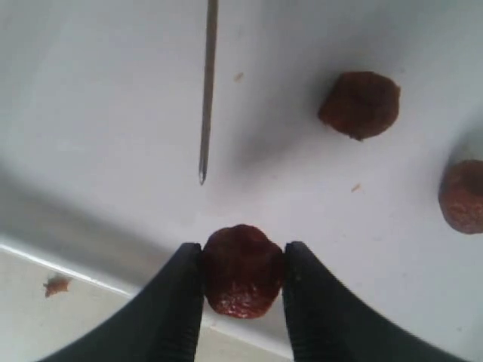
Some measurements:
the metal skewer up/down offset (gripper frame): 7.7 cm up
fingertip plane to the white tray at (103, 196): 2.3 cm
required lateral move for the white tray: left
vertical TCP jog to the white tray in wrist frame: 1.6 cm up
